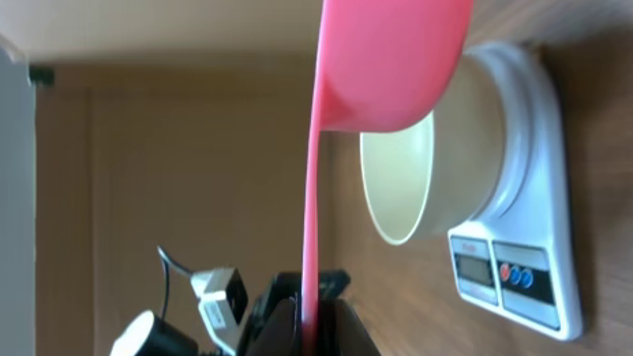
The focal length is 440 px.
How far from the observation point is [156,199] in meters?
1.071

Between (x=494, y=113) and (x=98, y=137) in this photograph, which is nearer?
(x=494, y=113)

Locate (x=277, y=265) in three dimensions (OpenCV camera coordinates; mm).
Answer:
(-97, 216, 1111)

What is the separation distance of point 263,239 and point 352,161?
0.336 m

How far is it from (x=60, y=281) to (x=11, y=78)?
1.874m

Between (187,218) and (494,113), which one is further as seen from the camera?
(187,218)

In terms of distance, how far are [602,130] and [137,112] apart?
1002 millimetres

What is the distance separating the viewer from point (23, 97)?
238.4 cm

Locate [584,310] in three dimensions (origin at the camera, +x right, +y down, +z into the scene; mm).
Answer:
(174, 86, 289)

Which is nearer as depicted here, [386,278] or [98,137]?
[386,278]

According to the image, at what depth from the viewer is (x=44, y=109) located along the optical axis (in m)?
1.022

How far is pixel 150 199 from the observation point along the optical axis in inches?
42.11

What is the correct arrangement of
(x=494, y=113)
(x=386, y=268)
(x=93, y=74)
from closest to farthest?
(x=494, y=113) < (x=386, y=268) < (x=93, y=74)

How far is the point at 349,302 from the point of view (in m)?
0.976

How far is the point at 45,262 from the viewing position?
1042mm

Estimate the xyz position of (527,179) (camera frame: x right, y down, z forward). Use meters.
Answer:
(0.145, 0.001, 0.304)

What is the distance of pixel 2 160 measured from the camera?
7.789 feet

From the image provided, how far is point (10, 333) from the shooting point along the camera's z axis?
2376 millimetres

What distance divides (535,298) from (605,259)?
0.059 meters

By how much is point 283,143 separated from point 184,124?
0.798ft

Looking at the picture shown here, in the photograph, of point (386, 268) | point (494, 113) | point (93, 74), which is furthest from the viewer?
point (93, 74)

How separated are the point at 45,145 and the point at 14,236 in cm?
172.6

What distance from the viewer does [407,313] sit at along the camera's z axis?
0.623 metres
